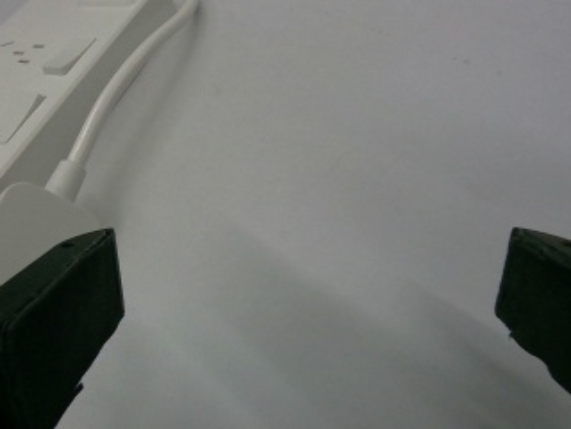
Operator: Point [175, 154] vs point [400, 213]: how much deeper into the scene is the first? No need to be exact. Spell it out.
Robot: three centimetres
Operator: I want to know how far point [552, 108] is from the camera. No need to be exact. Spell it out.
Robot: sixteen centimetres
Operator: Which is at less depth: point [452, 201] or point [286, 138]?
Robot: point [452, 201]
Operator: Quick one: depth of point [0, 140]? No need to be exact. Spell it out.
Robot: sixteen centimetres
Operator: Give the depth of point [289, 111] relative to the camera. No need to be exact. Spell it out.
Robot: eighteen centimetres
